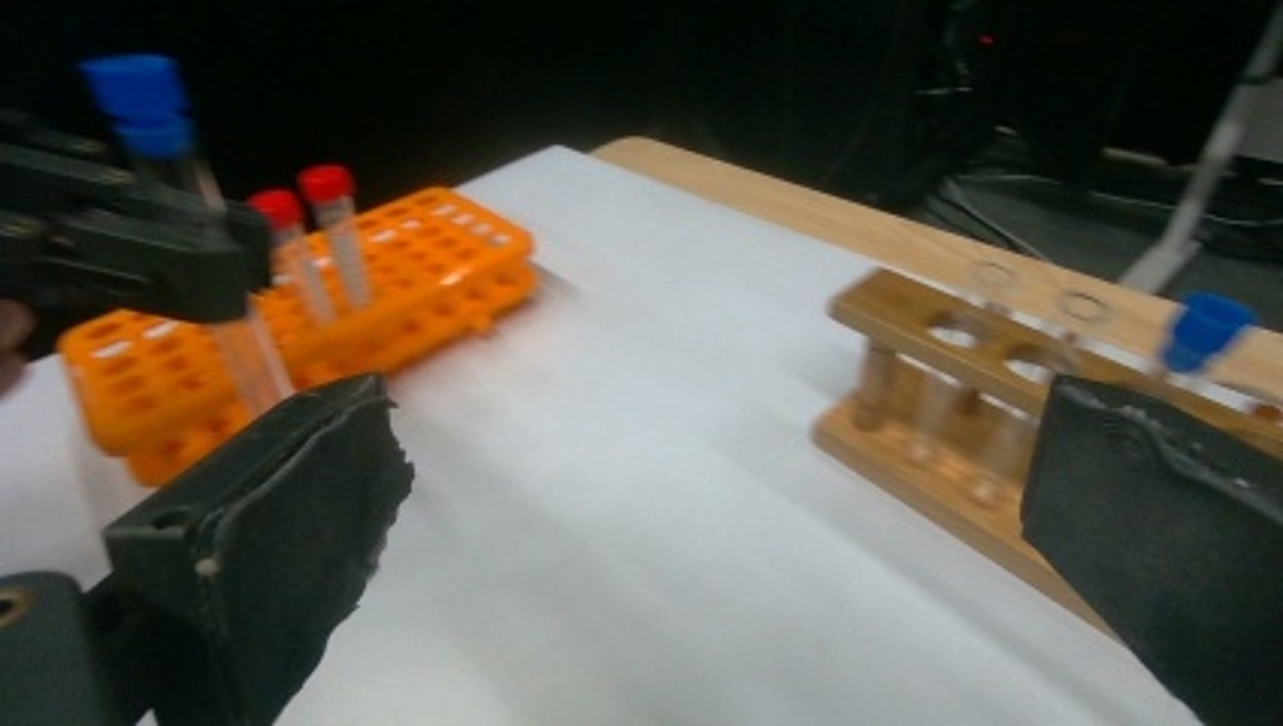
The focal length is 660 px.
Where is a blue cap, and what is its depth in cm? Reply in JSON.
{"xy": [1214, 319], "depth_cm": 18.0}
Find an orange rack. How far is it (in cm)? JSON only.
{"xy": [446, 252], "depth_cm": 40.0}
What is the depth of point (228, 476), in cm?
6.2
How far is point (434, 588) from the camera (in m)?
0.275
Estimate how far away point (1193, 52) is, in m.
1.617
